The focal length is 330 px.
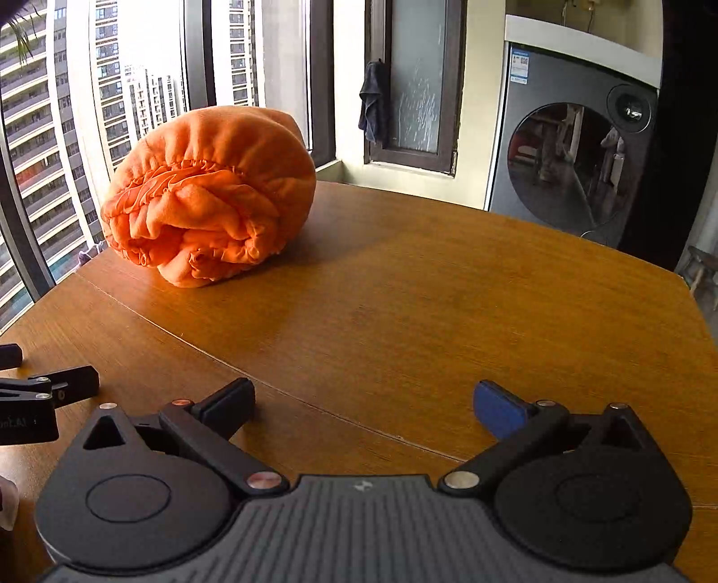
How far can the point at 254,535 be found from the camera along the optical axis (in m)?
0.044

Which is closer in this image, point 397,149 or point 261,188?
point 261,188

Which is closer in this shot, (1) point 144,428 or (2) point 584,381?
(1) point 144,428

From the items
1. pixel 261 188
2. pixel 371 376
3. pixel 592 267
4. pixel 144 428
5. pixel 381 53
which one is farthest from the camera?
pixel 381 53

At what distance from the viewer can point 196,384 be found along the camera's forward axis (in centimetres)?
16.4

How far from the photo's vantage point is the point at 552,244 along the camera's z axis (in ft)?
0.944

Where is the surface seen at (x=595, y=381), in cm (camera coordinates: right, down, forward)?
(14.0, 4.6, 16.4)

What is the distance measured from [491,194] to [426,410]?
1375mm

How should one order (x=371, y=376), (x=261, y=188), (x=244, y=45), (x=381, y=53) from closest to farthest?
(x=371, y=376), (x=261, y=188), (x=244, y=45), (x=381, y=53)

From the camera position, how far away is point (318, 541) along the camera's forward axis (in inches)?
1.72

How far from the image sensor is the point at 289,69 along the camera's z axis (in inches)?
52.19

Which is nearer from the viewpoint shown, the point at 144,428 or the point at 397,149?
the point at 144,428

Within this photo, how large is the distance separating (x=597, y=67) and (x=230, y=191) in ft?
4.708

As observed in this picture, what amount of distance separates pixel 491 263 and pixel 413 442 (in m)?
0.171

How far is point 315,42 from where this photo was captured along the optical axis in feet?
4.059

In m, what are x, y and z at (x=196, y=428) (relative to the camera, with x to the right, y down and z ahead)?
(-0.042, 0.031, 0.074)

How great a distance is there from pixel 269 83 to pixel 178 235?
1.517 metres

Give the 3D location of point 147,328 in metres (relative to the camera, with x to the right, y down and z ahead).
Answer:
(-0.148, 0.015, 0.196)

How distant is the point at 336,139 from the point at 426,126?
0.490m

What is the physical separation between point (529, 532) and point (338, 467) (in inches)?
4.08

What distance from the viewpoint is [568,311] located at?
0.213 meters

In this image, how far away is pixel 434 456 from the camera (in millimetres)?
137

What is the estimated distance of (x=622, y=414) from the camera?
0.069m
